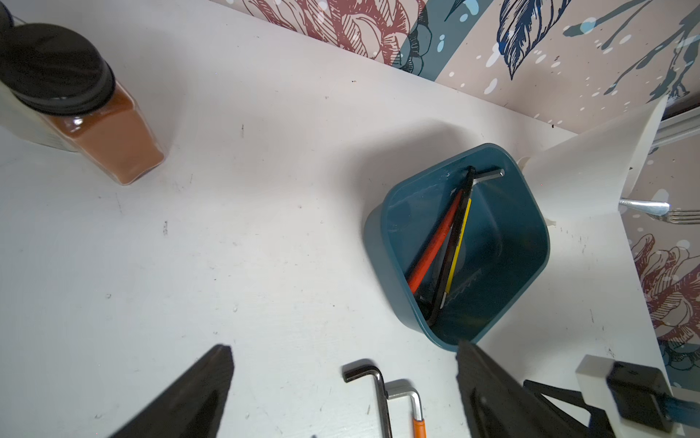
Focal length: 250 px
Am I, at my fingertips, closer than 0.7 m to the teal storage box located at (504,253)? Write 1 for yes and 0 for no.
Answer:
1
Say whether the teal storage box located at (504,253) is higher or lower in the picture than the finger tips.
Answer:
higher
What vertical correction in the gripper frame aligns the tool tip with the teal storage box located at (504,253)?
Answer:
0.123 m down
